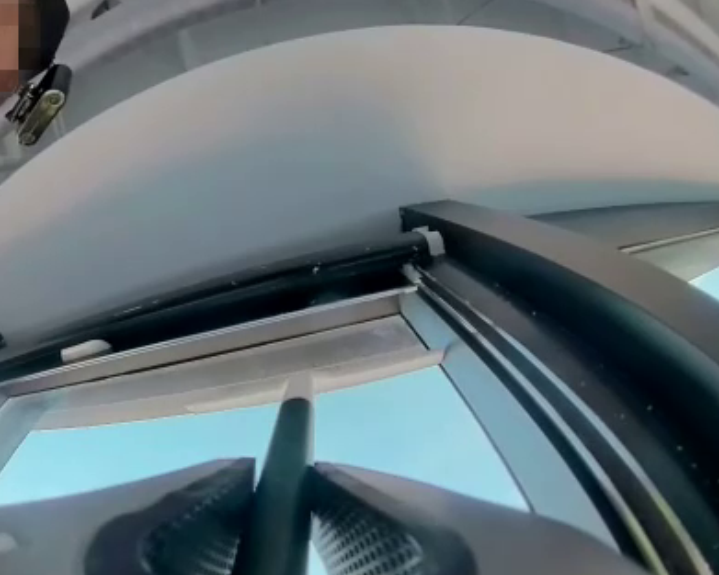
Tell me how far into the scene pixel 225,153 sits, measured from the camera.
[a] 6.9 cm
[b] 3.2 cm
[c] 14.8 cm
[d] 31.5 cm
d
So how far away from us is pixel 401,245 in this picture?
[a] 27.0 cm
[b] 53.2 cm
a
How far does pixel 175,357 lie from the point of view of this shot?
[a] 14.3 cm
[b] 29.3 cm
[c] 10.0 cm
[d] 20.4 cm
b
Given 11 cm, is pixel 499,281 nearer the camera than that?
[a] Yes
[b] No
b
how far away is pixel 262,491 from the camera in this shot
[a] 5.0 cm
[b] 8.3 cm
b
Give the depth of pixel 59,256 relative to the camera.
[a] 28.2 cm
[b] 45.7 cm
a
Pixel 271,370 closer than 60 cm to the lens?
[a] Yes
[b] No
a
